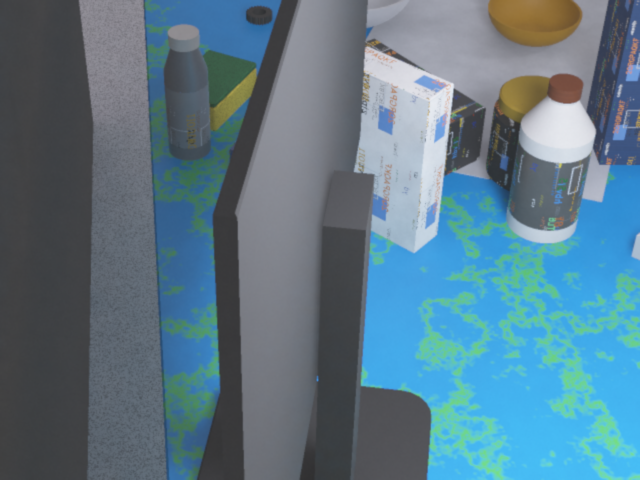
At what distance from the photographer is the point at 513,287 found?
105.9cm

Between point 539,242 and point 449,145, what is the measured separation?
0.136m

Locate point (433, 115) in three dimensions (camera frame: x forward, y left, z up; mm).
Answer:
(1003, -97, 106)

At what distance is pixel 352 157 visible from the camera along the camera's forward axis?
0.908 metres

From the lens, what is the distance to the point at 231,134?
1.236 meters

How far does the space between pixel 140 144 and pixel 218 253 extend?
196.4 centimetres

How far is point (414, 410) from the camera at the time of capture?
36.50 inches

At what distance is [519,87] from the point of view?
113.8cm

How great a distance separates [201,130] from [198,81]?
0.058m

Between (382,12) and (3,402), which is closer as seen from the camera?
(3,402)

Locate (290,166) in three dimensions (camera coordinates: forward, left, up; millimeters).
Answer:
(494, 12, 31)

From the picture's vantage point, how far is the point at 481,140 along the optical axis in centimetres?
119.4

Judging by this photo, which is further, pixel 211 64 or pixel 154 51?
pixel 154 51

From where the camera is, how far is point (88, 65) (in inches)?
99.49

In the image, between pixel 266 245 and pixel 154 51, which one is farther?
pixel 154 51

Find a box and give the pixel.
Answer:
(404, 147)

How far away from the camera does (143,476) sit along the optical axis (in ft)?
5.476

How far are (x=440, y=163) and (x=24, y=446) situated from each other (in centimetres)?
45.2

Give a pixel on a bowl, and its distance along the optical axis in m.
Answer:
[535, 20], 1.431 m
